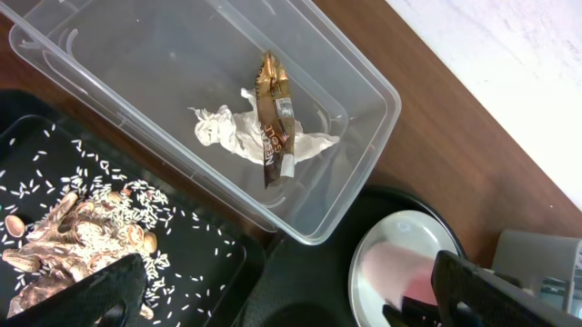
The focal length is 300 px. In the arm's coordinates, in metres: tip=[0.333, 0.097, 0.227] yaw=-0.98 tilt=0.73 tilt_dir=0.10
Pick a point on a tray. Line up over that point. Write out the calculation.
Tray: at (41, 131)
Going straight down, the gripper lands at: (203, 231)
Gap right in the picture: about -0.148 m
Gap up in the picture: about 0.090 m
Picture right, in the arm's axes = (cos(yaw), sin(yaw)) = (cos(-0.98), sin(-0.98)) = (0.557, -0.830)
Picture up, in the arm's axes = (-sin(yaw), cos(yaw)) = (0.830, 0.557)
Move = gap right * picture right + gap up * picture up = -0.148 * (0.557, -0.830) + 0.090 * (0.830, 0.557) = (-0.008, 0.173) m
New position = tip + move = (0.333, 0.097) + (-0.008, 0.173) = (0.325, 0.270) m
Distance to move = sqrt((-0.008)^2 + 0.173^2) = 0.173 m
Lined up to begin with (within 0.02 m)? 0.173 >= 0.02, so no
